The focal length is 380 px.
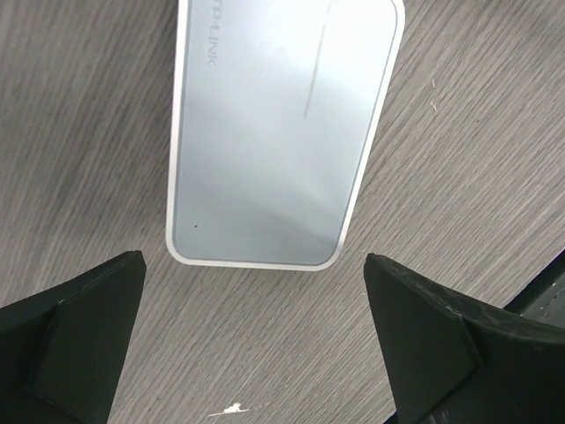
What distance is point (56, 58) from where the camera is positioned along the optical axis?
0.125 m

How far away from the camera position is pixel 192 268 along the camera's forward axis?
17.2cm

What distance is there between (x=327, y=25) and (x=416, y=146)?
72 mm

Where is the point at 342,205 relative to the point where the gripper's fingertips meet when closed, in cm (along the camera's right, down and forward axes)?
(3.4, -2.1, -0.5)

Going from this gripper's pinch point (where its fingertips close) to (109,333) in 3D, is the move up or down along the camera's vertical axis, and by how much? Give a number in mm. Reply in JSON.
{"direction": "down", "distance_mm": 18}

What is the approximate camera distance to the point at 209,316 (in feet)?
0.611

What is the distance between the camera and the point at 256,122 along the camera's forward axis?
0.124 meters

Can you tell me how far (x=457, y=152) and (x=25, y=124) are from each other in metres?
0.174

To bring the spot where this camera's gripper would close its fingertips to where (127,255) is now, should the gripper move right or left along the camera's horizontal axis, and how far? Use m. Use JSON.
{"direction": "left", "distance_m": 0.043}

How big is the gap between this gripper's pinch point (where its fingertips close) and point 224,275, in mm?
34

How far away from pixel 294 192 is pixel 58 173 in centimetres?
9.1

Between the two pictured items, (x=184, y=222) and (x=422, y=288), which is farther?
(x=184, y=222)

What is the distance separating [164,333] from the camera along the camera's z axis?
0.609ft

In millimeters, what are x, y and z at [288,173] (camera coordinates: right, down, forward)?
(2, -13, 134)

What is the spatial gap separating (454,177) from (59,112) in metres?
0.165

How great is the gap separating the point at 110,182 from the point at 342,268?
0.368 feet

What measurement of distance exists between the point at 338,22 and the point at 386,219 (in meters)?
0.093

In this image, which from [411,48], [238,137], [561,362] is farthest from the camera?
[411,48]

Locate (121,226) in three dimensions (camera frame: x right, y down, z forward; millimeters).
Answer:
(-68, 6, 156)

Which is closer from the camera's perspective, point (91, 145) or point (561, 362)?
point (561, 362)

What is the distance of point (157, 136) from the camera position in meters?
0.143

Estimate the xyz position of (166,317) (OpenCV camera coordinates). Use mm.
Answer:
(-57, 51, 182)

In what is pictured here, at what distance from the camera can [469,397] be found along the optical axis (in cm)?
7.8

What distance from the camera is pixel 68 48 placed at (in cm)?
12.4

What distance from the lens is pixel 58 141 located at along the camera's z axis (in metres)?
0.137

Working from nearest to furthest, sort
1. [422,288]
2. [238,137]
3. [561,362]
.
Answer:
[561,362] → [422,288] → [238,137]

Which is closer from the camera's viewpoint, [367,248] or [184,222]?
[184,222]
